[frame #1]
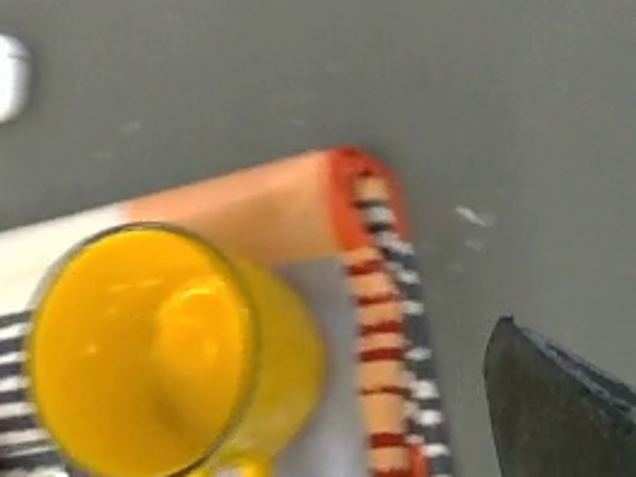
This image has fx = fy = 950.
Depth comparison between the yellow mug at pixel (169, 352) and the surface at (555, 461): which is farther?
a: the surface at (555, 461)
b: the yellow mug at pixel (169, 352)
b
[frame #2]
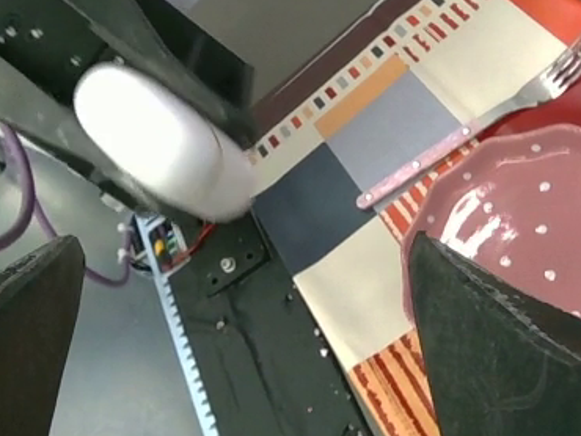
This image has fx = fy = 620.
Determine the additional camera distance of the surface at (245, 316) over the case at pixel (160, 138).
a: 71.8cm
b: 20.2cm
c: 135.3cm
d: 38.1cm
d
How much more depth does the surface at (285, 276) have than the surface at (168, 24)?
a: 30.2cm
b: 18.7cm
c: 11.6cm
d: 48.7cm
a
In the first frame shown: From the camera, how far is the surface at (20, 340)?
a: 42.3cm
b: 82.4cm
a
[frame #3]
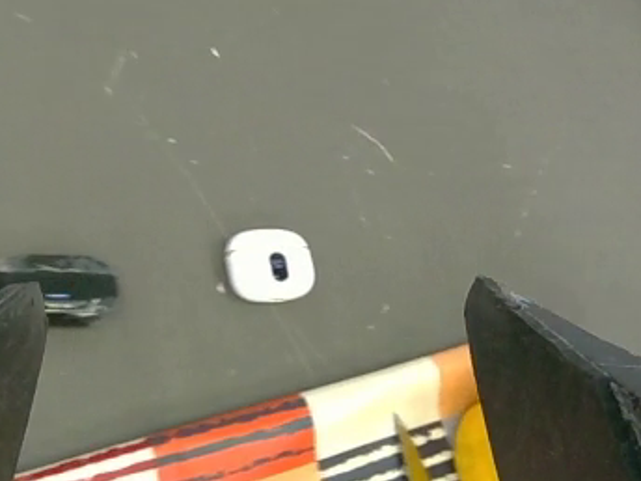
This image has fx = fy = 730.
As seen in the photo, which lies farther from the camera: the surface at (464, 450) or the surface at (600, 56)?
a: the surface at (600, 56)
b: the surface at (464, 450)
a
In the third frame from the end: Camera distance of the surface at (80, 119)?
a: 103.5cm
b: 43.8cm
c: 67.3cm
b
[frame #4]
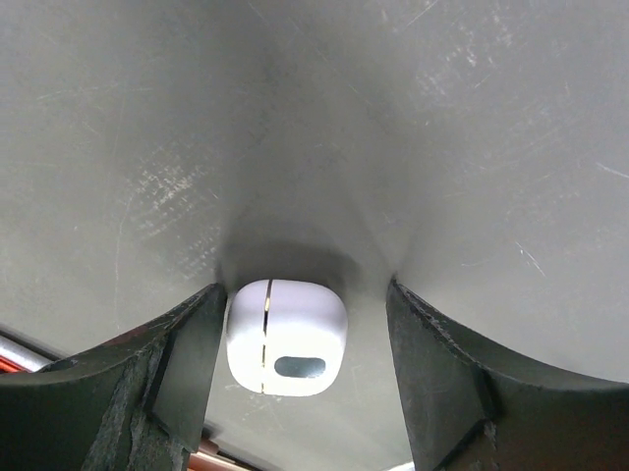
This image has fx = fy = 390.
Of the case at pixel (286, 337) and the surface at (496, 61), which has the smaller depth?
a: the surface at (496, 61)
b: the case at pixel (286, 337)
a
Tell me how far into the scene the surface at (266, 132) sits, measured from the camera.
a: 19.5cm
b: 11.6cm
b
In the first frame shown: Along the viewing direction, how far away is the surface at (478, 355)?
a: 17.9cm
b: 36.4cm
b
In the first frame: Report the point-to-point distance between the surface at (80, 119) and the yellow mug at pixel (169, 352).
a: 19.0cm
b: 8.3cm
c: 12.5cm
c
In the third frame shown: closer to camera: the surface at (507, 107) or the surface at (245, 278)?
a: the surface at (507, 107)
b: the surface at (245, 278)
b
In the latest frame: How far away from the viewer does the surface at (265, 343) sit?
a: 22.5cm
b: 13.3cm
b
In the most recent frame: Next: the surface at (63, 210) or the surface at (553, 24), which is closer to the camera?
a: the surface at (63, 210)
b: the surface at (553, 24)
b
